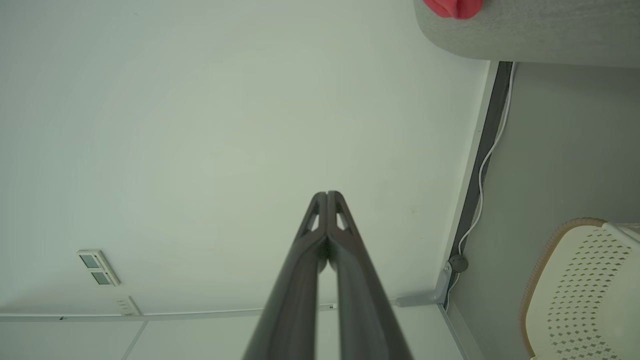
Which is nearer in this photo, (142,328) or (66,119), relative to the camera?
(66,119)

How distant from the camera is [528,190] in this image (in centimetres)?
50.1

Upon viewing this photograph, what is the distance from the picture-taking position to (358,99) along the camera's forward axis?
571 mm

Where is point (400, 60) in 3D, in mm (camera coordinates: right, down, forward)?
(175, -256, 536)

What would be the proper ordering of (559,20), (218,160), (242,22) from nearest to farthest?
(559,20)
(242,22)
(218,160)

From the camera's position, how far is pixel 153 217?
2.222 ft

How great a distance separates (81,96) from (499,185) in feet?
3.131

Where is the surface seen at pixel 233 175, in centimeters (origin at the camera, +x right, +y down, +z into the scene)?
(-22.0, -0.6, 63.5)

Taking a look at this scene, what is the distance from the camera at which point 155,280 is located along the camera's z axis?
791 mm

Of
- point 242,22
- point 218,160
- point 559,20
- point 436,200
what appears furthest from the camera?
point 436,200

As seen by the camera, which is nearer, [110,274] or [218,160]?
[218,160]

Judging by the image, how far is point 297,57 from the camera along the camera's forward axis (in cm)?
51.4

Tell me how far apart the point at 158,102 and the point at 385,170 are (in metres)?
0.563

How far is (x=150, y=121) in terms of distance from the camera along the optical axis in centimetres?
54.8

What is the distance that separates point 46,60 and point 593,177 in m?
1.011

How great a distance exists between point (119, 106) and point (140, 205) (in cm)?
26.8

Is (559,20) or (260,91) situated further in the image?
(260,91)

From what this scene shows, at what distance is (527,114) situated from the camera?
19.17 inches

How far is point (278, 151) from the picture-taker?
616 mm

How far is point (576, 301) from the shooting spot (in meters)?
0.380

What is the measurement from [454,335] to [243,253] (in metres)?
0.692

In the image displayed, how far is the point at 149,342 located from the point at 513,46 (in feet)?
3.712

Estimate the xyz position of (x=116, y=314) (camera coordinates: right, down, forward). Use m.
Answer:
(-0.725, 0.487, 0.854)
